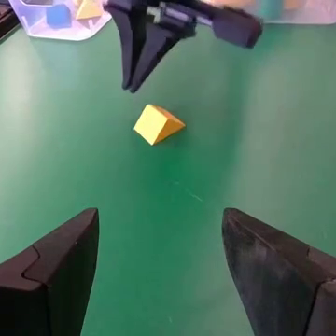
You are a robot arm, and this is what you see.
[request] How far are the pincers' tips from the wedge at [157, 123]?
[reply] Distance is 171 millimetres.
